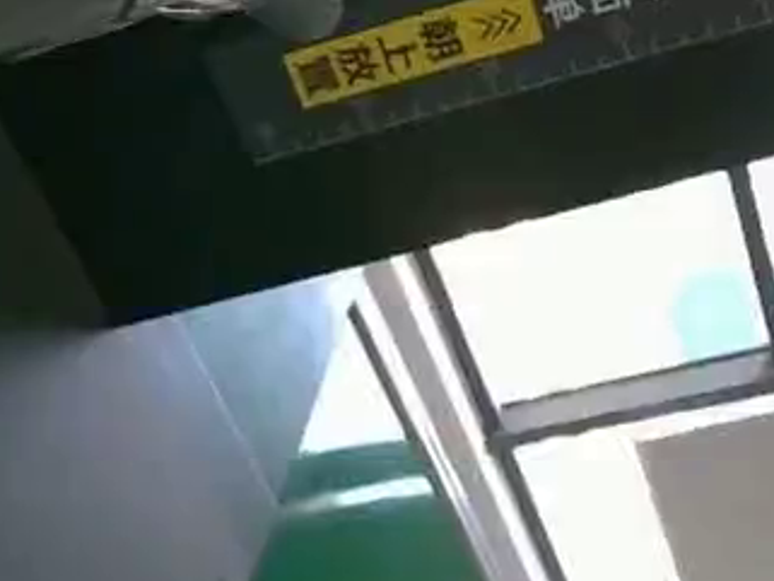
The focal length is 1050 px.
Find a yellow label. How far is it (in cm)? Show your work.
Location: (394, 54)
Edge pixels: (290, 83), (535, 12)
Apparent size = sqrt((535 - 290)^2 + (83 - 12)^2) = 255 px
Real size ≈ 8.7 cm
Depth = focal length * real size / apparent size = 1050 * 8.7 / 255 = 35.8 cm
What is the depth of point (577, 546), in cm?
251.4
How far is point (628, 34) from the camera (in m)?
0.341
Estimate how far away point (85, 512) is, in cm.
37.0
